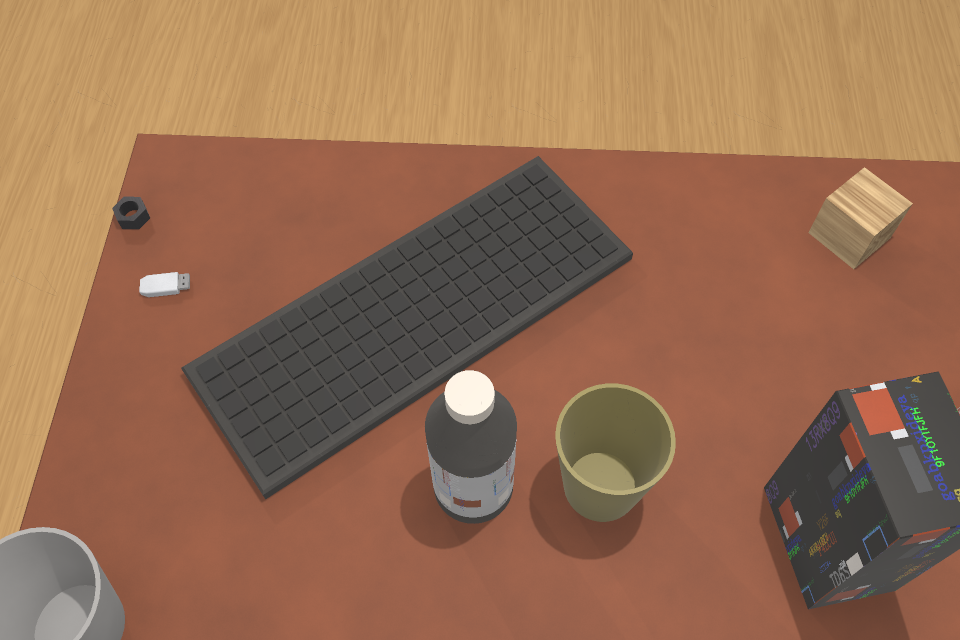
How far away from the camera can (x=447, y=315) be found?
762mm

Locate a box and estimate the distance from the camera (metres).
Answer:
(871, 490), 0.536 metres

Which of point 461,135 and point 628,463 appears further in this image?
point 461,135

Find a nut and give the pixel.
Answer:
(130, 206)

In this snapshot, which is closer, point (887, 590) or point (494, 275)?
point (887, 590)

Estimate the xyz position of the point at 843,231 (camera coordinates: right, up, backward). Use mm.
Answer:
(301, 73, -783)

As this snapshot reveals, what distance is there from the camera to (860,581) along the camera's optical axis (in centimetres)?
60.5

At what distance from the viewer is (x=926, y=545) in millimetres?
545

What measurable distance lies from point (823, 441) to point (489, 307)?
28.7 cm

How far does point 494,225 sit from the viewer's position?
2.642ft

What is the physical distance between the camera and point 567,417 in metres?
0.643

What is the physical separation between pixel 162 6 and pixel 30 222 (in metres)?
0.527

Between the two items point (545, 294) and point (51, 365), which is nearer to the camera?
point (545, 294)

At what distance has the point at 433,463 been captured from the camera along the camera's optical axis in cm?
62.5

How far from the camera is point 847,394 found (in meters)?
0.556

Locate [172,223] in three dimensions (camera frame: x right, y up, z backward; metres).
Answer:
(-0.270, 0.085, -0.830)

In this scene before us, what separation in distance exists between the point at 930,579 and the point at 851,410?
206 mm

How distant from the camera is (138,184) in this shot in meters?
0.852

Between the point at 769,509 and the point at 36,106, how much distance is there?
1.522 meters
